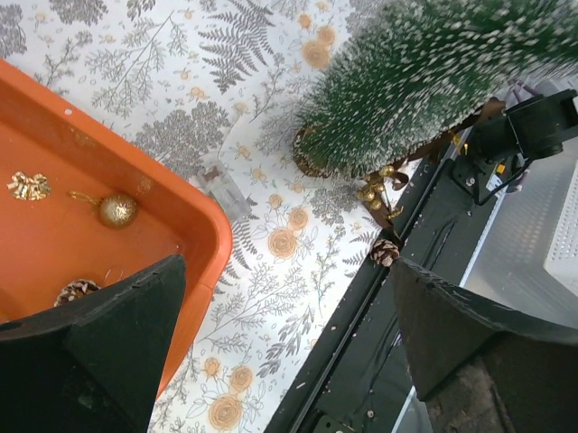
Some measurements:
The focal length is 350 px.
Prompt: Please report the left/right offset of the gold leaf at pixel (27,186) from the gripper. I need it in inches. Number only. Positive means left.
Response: 11.0

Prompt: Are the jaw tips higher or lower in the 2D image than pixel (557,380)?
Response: higher

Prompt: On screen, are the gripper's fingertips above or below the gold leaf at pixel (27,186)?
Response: below

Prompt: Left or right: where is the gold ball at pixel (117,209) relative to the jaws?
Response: left

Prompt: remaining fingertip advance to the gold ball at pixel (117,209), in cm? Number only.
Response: 16.5

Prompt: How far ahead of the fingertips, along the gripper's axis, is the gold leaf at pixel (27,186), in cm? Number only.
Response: 18.5

